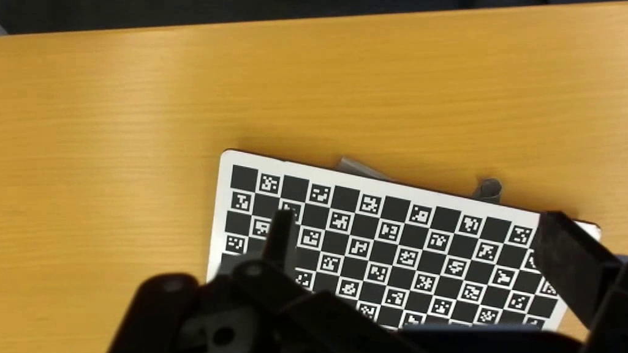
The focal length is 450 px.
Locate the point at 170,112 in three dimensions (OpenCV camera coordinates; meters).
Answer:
(-0.115, -0.052, 0.363)

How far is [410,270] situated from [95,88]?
0.960 ft

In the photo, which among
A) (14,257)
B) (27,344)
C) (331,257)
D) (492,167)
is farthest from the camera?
(27,344)

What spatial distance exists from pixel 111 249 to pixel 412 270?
0.261 metres

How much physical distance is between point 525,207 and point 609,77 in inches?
4.49

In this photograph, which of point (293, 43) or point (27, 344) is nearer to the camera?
point (293, 43)

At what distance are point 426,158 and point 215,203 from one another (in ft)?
0.563

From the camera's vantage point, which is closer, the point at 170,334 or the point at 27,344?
the point at 170,334

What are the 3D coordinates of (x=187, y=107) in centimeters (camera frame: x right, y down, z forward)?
(-10.0, -5.5, 36.0)

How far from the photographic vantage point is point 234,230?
37.2 cm

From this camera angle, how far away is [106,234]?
1.319 feet

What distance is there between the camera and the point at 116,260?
40.9cm

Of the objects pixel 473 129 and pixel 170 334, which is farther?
pixel 473 129

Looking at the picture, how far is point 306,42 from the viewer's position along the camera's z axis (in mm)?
335

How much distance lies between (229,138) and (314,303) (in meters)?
0.283

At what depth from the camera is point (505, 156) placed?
0.344 meters

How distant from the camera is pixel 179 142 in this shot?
36.9 centimetres

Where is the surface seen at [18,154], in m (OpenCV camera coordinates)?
(-0.247, -0.019, 0.388)

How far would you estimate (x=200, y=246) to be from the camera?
39.6 centimetres

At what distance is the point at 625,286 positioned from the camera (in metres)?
0.105

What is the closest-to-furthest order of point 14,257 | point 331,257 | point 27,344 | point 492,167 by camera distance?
1. point 492,167
2. point 331,257
3. point 14,257
4. point 27,344

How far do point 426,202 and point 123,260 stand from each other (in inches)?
10.57

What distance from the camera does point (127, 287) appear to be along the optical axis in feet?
1.369
